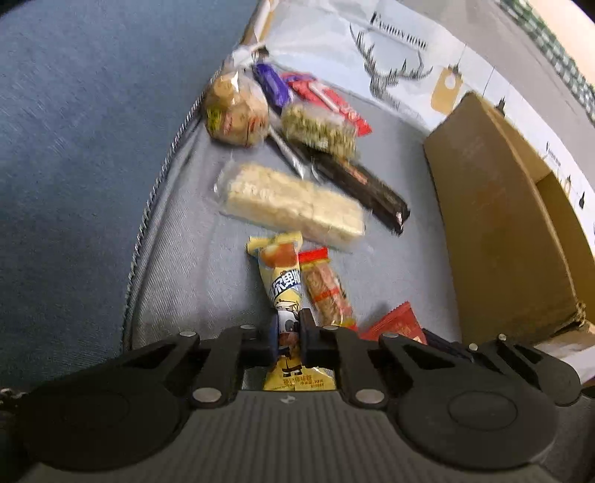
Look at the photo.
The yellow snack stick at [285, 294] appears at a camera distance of 5.9 inches.
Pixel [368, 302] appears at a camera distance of 8.3 inches.
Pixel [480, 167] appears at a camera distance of 10.3 inches.
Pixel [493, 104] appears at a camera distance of 18.2 inches.
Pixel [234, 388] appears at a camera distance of 2.5 inches.
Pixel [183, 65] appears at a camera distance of 5.1 inches.
